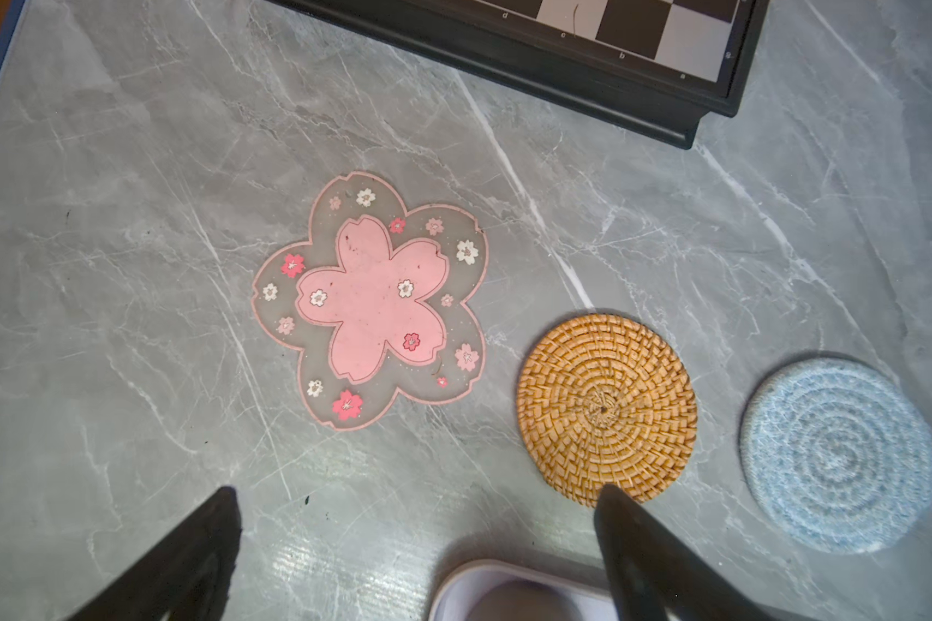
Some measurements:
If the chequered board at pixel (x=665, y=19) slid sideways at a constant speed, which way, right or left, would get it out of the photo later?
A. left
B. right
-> A. left
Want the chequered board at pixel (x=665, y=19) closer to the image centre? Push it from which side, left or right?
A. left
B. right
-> B. right
